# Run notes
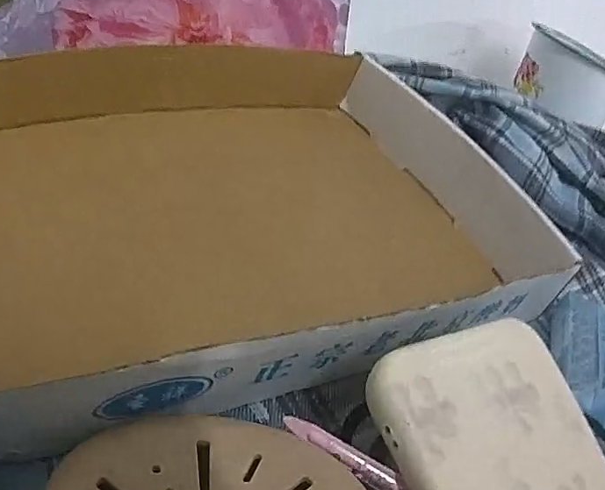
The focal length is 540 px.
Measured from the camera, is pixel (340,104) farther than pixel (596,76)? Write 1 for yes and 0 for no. 0
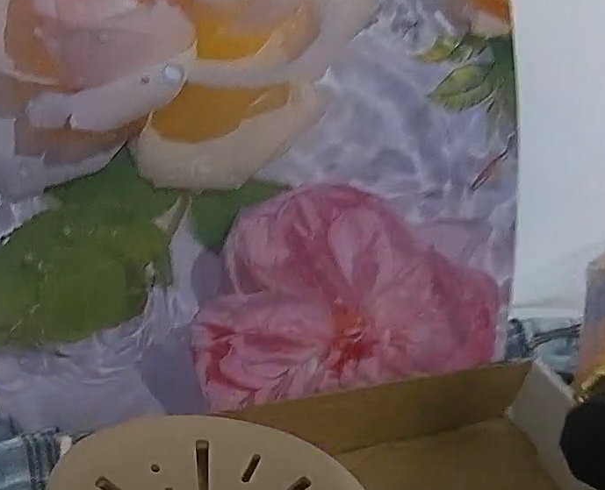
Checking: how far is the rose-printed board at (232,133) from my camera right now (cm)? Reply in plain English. Roughly 24.8 cm from the viewpoint.
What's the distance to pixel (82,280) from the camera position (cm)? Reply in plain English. Depth: 23.9 cm.
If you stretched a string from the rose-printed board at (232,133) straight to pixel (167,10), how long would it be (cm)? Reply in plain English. ~6.8 cm
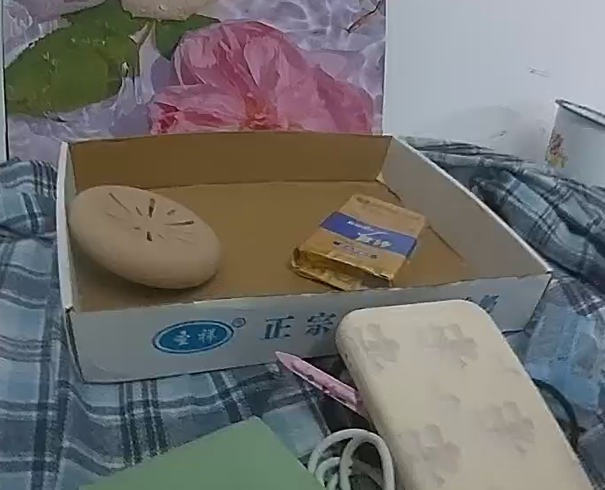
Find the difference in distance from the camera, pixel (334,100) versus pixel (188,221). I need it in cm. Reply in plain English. It's 14.0 cm farther away.
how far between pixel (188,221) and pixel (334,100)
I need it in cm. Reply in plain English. approx 19.6 cm
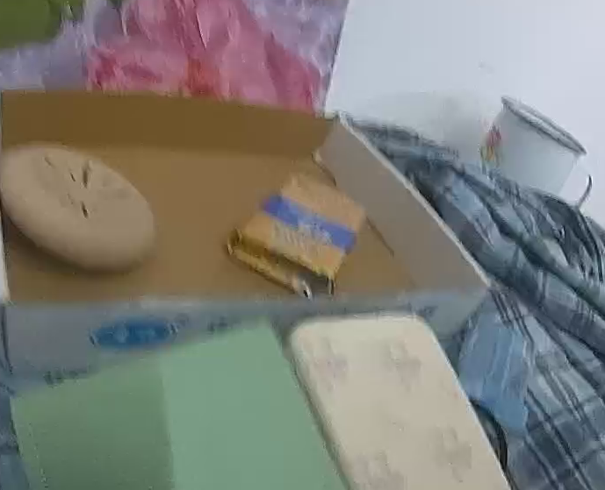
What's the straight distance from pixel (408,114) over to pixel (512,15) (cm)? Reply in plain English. approx 17.9 cm
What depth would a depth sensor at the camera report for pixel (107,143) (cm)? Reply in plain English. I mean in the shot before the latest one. Approximately 32.6 cm.
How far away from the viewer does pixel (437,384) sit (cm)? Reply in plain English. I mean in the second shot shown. It's about 24.8 cm away.
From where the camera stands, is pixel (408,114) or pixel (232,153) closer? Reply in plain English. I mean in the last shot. Pixel (232,153) is nearer the lens.
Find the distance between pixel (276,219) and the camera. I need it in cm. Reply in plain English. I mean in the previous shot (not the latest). Maybe 33.8 cm.
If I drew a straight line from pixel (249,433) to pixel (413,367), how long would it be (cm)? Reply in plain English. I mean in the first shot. About 4.7 cm.
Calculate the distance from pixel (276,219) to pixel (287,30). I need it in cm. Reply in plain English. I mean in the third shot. The distance is about 16.5 cm.
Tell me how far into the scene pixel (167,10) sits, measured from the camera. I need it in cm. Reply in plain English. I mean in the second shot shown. Somewhere near 23.1 cm.
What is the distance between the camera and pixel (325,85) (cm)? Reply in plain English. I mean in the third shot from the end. About 25.6 cm.
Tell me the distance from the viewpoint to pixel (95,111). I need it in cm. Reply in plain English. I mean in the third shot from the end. Depth: 23.0 cm.
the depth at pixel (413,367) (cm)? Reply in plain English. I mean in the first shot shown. Close to 13.6 cm.
